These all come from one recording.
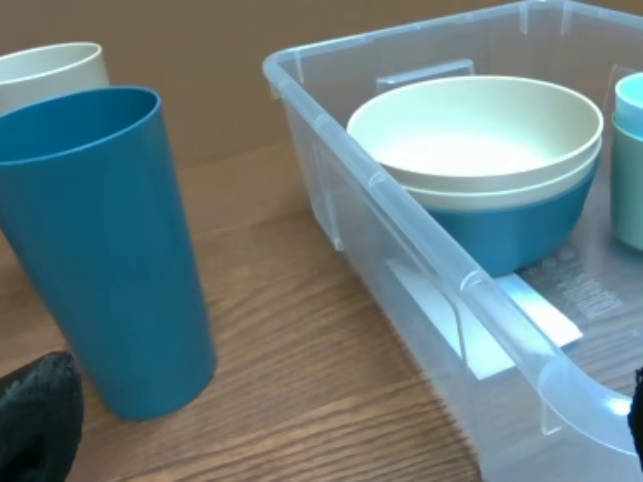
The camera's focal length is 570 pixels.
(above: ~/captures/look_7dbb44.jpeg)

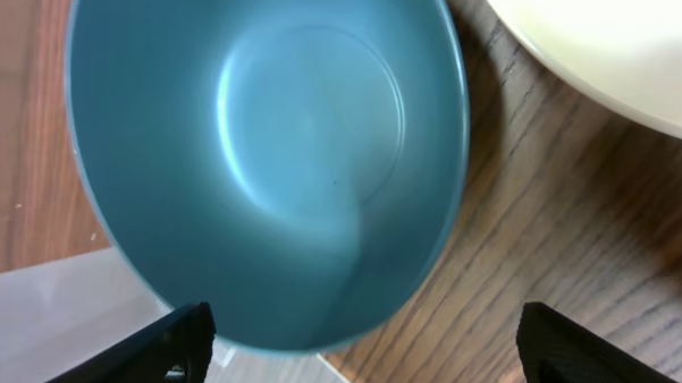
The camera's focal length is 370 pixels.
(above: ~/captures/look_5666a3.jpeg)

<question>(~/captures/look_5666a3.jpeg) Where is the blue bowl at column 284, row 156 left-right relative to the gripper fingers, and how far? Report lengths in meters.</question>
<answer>Looks like 0.040 meters left.</answer>
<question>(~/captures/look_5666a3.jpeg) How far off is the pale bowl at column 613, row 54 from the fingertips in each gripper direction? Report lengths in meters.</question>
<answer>Estimate: 0.086 meters right, 0.061 meters up and 0.061 meters forward.</answer>
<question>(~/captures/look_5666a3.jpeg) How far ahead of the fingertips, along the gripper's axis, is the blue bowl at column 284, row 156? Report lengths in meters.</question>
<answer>About 0.111 meters along the axis.</answer>
